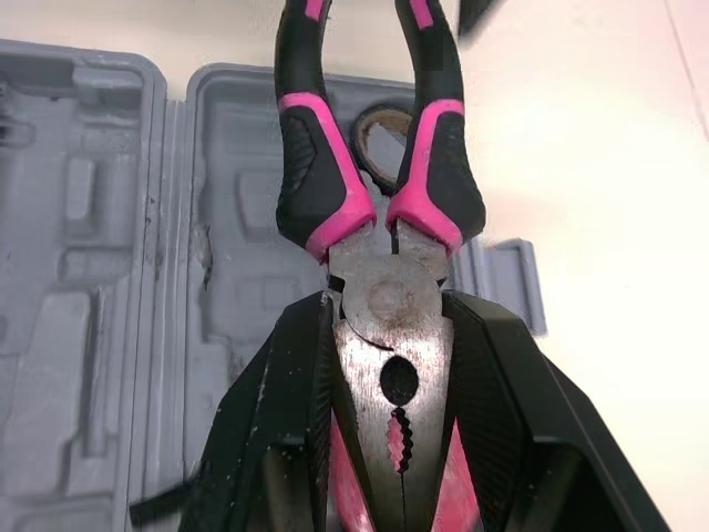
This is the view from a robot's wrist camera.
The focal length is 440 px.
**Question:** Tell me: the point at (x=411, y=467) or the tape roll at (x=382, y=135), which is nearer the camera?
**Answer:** The point at (x=411, y=467).

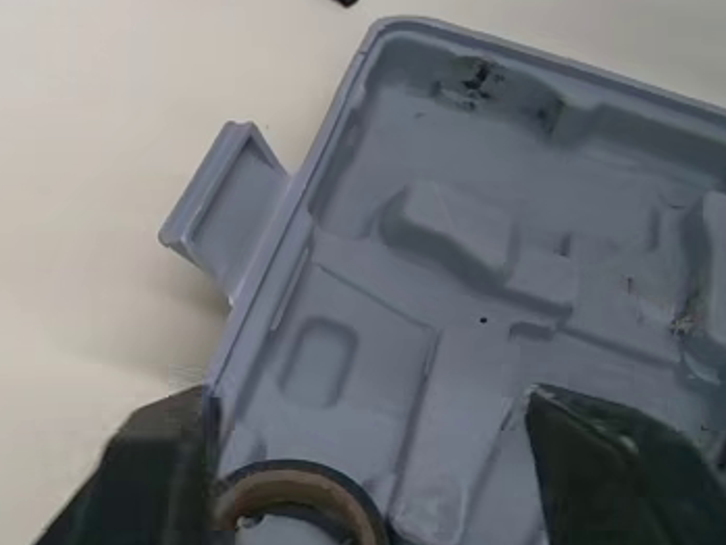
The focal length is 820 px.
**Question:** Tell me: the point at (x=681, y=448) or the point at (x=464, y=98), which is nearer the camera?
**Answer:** The point at (x=681, y=448).

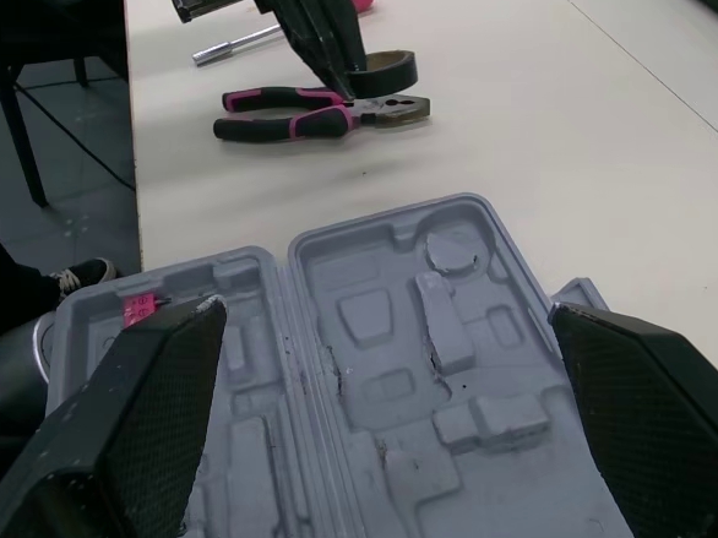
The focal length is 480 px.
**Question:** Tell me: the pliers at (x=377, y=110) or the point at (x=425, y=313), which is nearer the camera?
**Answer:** The point at (x=425, y=313).

